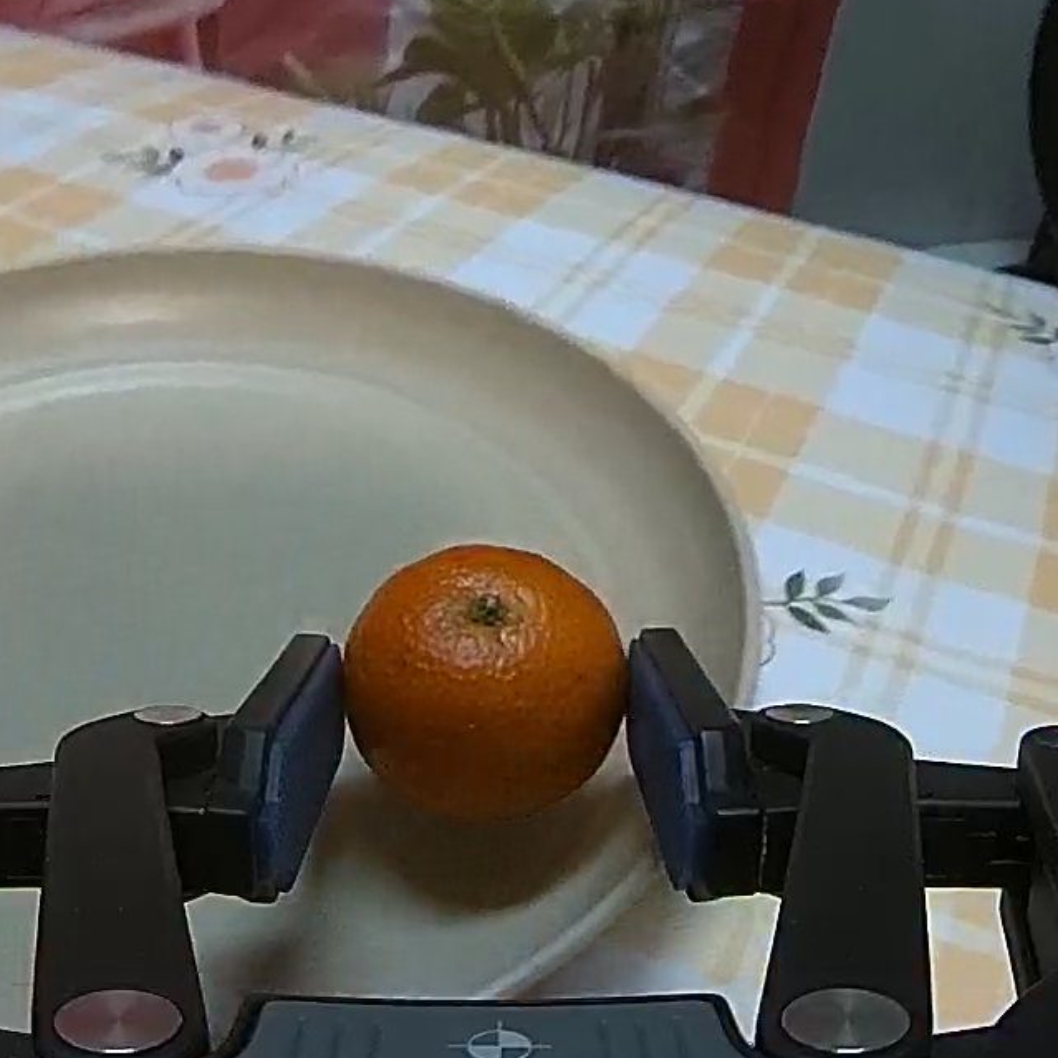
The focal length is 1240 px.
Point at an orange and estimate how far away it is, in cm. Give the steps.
Pixel: (480, 673)
Edge pixels: (485, 545), (485, 820)
Span in the image = 820 − 545 = 275 px
Real span ≈ 3.1 cm
Distance from the camera = focal length × real span ÷ span in the image = 1240 × 3.1 ÷ 275 = 14.0 cm
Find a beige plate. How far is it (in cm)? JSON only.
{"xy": [149, 464], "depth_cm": 23.7}
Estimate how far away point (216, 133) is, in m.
0.41
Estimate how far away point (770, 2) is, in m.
0.91
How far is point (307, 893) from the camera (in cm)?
15.9
